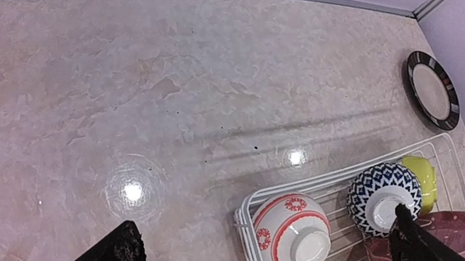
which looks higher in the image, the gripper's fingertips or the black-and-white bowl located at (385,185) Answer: The black-and-white bowl located at (385,185) is higher in the image.
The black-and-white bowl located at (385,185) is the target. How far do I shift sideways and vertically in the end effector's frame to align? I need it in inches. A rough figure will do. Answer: Move the gripper 7 in to the right and 7 in down.
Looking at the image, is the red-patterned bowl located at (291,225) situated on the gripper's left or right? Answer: From what I can see, right.
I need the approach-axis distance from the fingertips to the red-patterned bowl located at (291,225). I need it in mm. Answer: 143 mm.
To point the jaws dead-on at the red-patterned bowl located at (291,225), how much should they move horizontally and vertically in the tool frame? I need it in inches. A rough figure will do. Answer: To center the red-patterned bowl located at (291,225) on the tool axis, the gripper moves 1 in to the right and 7 in down.
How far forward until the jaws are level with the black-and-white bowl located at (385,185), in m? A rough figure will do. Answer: Roughly 0.20 m ahead of the tips.
